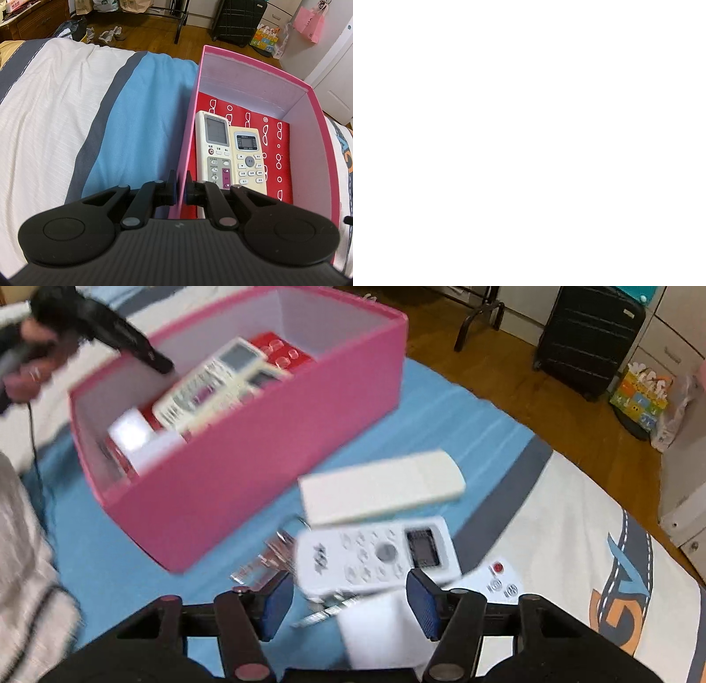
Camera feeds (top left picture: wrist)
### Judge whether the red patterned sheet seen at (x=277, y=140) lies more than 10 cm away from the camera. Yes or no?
yes

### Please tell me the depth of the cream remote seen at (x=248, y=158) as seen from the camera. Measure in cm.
Somewhere near 22.6 cm.

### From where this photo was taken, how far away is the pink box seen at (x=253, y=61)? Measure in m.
The camera is 0.214 m from the pink box seen at (x=253, y=61).

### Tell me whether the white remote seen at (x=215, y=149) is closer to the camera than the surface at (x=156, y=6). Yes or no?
yes

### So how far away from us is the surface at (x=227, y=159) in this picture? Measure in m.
0.211 m from the camera.

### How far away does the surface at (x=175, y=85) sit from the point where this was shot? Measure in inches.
The surface at (x=175, y=85) sits about 12.0 in away.

